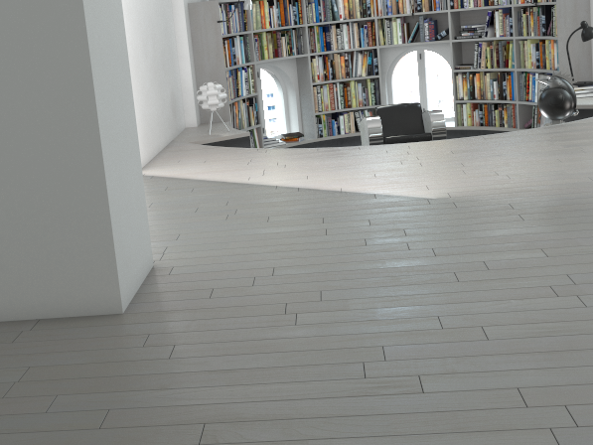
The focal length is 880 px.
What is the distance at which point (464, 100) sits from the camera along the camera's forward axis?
36.9 feet

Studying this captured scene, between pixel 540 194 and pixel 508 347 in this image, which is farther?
pixel 540 194

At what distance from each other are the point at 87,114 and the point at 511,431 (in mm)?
2030

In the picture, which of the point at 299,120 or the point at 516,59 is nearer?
the point at 516,59

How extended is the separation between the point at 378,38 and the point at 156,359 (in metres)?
9.12

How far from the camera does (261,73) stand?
104 ft

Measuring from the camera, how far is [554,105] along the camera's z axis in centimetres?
812

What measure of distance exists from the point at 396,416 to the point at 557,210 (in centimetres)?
251

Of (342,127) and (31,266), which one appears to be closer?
(31,266)

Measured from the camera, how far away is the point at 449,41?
36.6 feet

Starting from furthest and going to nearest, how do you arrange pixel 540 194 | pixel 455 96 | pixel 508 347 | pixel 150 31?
pixel 455 96
pixel 150 31
pixel 540 194
pixel 508 347

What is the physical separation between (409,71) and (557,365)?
3295 centimetres

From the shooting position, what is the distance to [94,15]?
3591mm

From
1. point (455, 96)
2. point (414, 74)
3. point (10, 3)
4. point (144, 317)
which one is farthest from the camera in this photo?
point (414, 74)

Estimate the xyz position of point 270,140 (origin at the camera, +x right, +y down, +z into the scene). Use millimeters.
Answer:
(-331, -1048, 11219)

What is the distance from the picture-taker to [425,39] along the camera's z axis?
1130cm

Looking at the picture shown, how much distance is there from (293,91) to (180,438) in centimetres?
935

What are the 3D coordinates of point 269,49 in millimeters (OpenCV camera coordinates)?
(-335, -2179, 10961)

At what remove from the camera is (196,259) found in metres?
4.46

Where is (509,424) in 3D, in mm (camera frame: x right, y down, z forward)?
(591, 562, 2557)

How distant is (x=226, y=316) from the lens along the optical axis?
11.8 feet

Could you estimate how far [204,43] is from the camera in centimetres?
974

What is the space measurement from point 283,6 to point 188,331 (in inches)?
321
